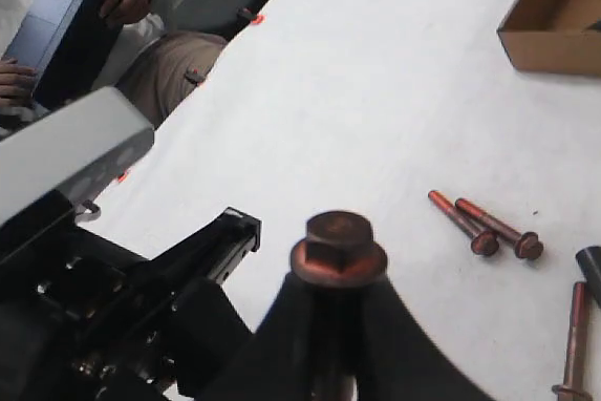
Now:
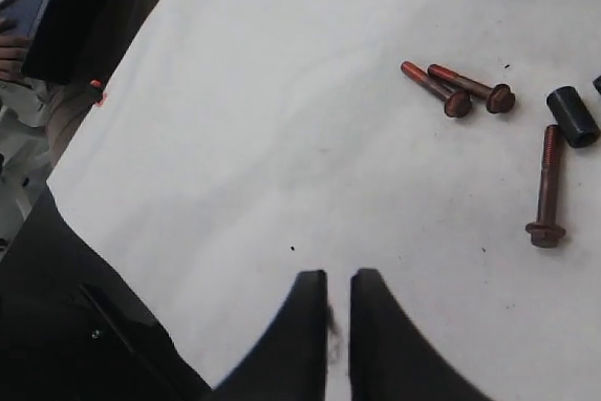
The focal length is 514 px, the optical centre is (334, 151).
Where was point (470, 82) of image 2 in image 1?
[498, 223]
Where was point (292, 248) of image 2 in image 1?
hidden
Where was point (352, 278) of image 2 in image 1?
on the gripper
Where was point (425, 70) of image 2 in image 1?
[452, 203]
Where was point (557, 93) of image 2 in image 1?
[587, 251]
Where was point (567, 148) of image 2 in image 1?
[595, 308]
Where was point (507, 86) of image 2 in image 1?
[535, 234]
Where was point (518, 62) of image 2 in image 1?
[546, 210]
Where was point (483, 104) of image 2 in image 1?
[510, 247]
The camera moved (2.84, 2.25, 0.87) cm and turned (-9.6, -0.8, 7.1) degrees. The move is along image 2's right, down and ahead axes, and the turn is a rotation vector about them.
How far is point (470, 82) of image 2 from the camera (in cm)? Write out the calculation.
Match in image 1: (498, 223)
Lens distortion: small
With the camera's turn undone = (498, 223) rotated by (9.6, 0.8, -7.1) degrees = (507, 116)
Shift in x = 507 − 470 = 37 px
Pixels from centre = 507 − 334 = 173 px
Depth = (focal length × move right − pixels from centre × move ahead) ÷ shift = (514 × 2.84 − 173 × 0.87) ÷ 37 = (1459.76 − 150.51) ÷ 37 = 1309.25 ÷ 37 = 35.4 cm
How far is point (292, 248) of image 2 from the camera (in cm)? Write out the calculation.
Match in image 1: hidden, so can't triangulate
Depth by eye ≈ 40.1 cm
